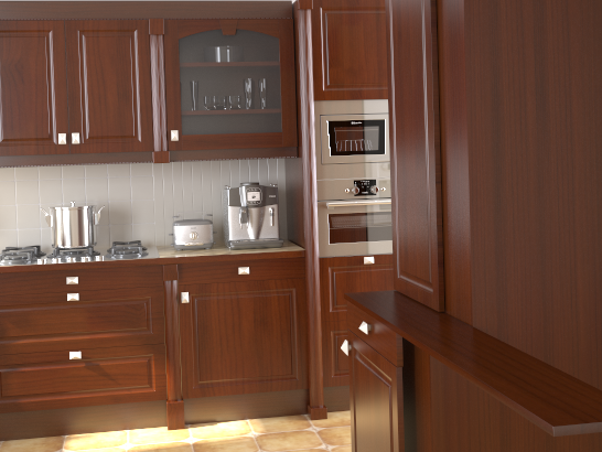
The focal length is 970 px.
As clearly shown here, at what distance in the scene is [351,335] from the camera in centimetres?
333

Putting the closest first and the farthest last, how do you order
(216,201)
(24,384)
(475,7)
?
(475,7), (24,384), (216,201)

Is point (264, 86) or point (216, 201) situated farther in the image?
point (216, 201)

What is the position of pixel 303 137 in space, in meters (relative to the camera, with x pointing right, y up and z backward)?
(0.01, 0.42, -4.63)

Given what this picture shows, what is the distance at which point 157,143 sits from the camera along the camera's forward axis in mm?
4667

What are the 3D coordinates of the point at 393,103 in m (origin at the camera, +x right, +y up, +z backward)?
(0.31, 0.42, -3.29)

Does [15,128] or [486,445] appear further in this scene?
[15,128]

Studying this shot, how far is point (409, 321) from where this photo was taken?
9.15 ft

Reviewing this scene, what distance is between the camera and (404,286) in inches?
128

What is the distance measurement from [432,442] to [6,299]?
2505 mm

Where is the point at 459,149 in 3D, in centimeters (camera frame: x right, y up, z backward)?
(44, 22, -271)

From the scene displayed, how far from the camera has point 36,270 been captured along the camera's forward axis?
448cm

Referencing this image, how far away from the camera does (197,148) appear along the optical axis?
186 inches

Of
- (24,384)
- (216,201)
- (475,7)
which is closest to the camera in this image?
(475,7)

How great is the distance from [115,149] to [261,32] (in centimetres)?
91

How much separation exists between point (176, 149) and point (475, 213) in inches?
92.0

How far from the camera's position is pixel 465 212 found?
2.69 m

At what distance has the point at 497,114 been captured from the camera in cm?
265

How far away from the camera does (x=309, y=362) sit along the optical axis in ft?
15.5

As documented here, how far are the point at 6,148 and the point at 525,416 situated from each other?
3.34 m

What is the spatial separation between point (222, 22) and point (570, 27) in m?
2.36

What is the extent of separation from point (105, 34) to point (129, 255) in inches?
41.5

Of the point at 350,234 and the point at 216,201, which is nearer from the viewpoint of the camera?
the point at 350,234
